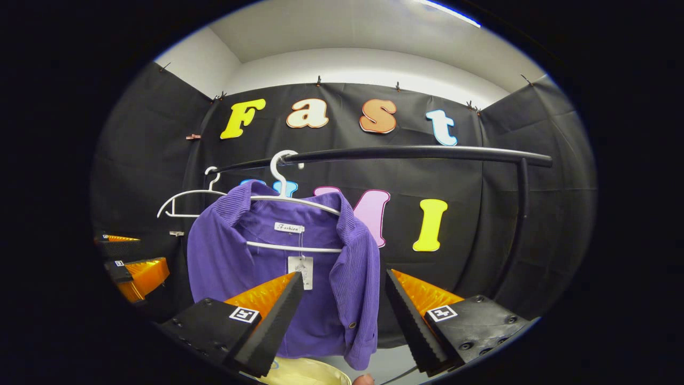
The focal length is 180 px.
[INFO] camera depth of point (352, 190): 0.782 m
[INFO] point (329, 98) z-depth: 0.840 m
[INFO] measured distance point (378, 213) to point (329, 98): 0.759 m
